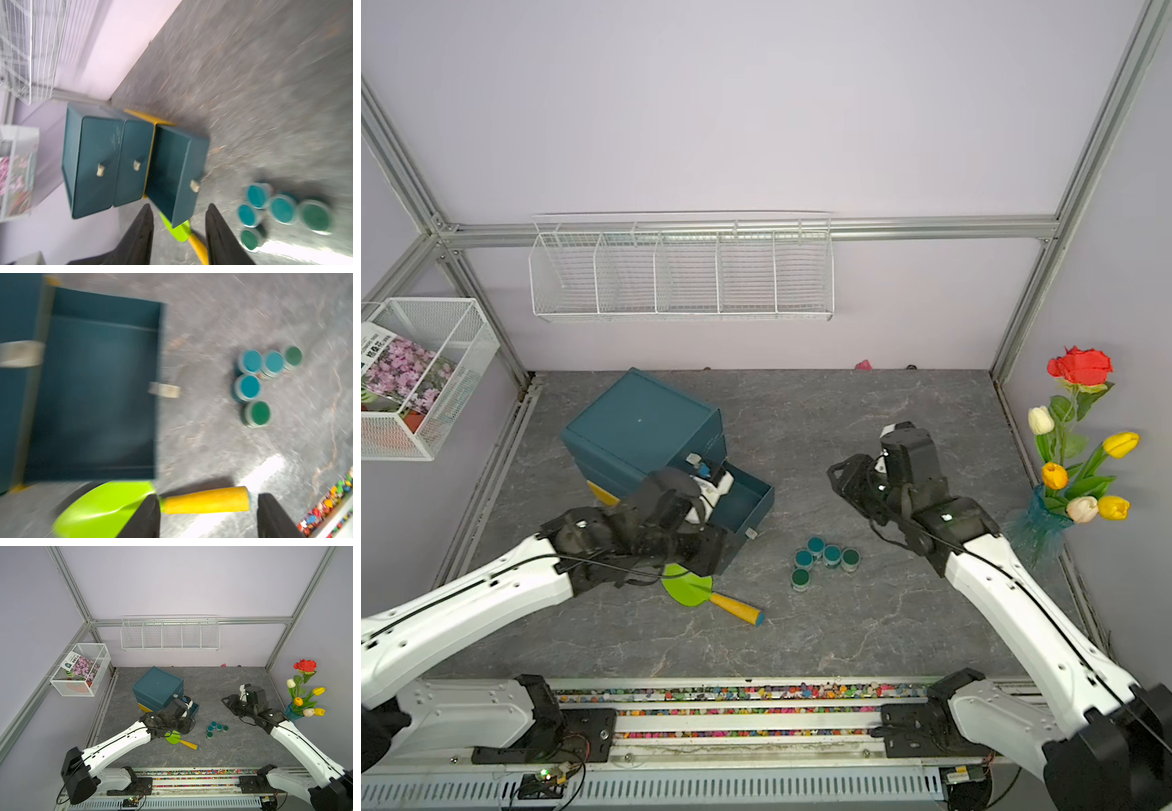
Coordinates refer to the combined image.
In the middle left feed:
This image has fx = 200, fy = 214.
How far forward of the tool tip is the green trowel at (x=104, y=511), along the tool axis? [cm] 8.2 centimeters
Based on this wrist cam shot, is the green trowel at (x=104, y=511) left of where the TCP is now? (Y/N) Y
